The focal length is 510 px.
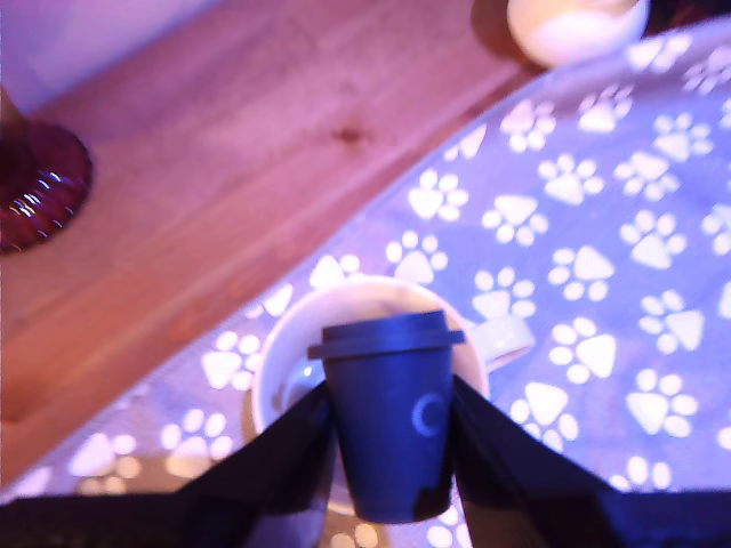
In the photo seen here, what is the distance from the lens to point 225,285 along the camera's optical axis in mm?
257

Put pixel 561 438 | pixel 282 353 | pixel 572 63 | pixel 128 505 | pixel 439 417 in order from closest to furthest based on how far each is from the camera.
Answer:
pixel 128 505 → pixel 439 417 → pixel 282 353 → pixel 561 438 → pixel 572 63

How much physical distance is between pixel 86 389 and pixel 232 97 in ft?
0.568

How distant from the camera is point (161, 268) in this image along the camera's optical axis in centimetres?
26.3

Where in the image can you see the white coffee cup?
(299, 332)

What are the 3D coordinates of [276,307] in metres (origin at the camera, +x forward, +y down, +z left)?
(0.249, 0.014, 0.044)

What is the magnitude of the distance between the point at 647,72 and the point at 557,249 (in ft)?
0.384

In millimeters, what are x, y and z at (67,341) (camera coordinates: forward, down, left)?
(252, 31, 146)

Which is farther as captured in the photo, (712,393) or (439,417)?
(712,393)

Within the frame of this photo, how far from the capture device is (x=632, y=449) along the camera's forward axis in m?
0.220

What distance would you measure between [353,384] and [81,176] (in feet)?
0.802

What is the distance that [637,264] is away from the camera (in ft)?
0.811

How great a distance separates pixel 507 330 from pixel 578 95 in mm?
148

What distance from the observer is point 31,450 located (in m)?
0.235

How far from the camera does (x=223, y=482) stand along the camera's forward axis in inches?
3.16

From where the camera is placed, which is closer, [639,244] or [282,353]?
[282,353]

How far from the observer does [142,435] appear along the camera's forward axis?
233 millimetres

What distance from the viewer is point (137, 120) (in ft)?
0.965
